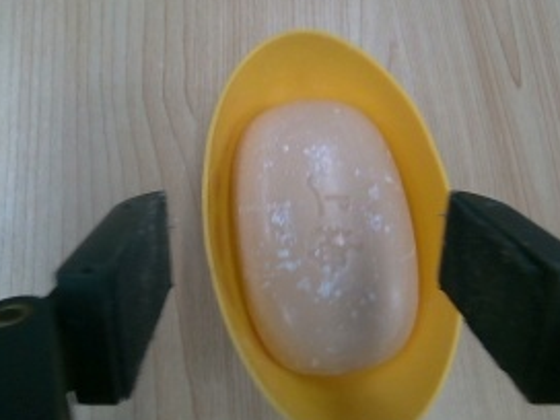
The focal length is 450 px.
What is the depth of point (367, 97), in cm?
16.0
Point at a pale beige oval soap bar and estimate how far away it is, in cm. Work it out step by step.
Position in the image: (324, 219)
Edge pixels: (310, 102), (342, 372)
Size in pixels = √((342 − 310)² + (372 − 102)²) = 272 px
Actual size ≈ 8.8 cm
Distance = focal length × actual size ÷ size in pixels = 450 × 8.8 ÷ 272 = 14.6 cm
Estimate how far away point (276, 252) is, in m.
0.14
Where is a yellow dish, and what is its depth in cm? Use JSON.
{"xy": [361, 408], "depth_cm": 13.2}
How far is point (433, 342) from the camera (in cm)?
13.8
